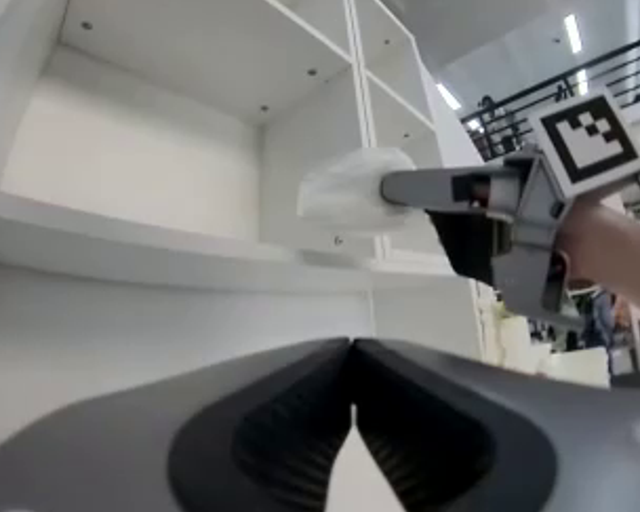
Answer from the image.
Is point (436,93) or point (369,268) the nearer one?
That would be point (369,268).
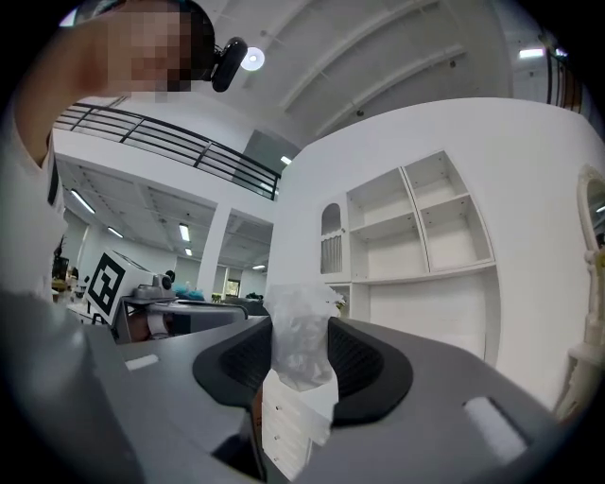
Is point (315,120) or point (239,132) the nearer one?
That would be point (239,132).
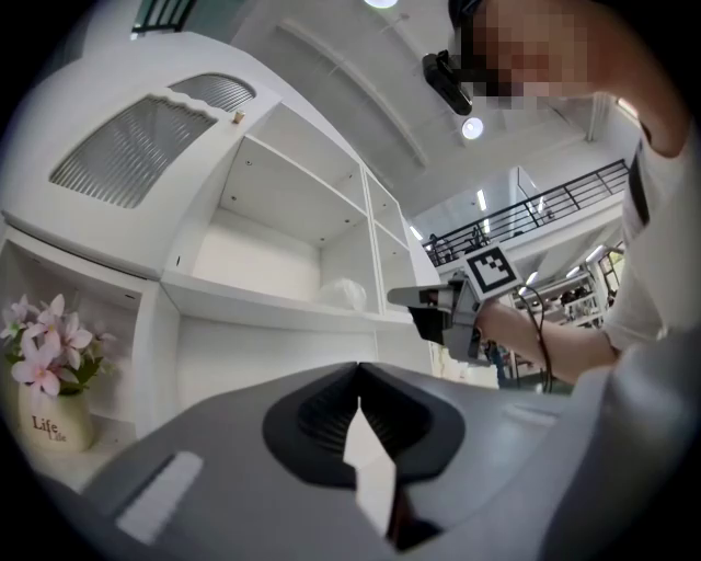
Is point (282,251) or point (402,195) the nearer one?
That would be point (282,251).
